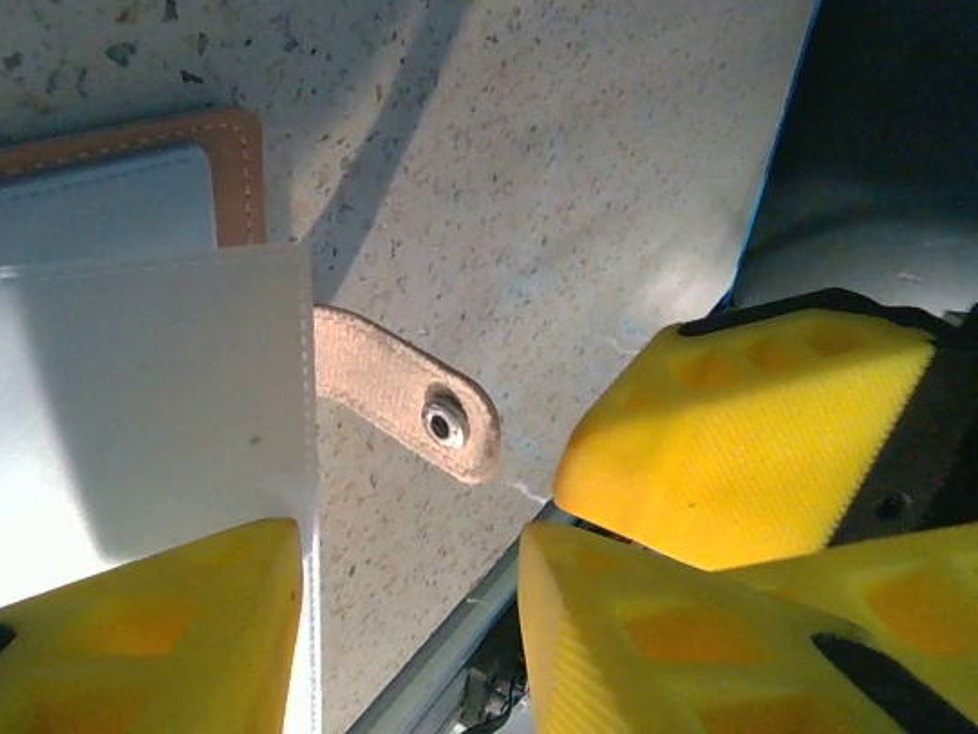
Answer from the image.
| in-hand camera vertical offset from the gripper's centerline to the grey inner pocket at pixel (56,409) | 0.014 m up |
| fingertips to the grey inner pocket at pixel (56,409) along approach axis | 0.013 m |
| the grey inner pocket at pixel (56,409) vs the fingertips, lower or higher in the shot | higher |
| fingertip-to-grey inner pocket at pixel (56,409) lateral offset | 0.050 m left |
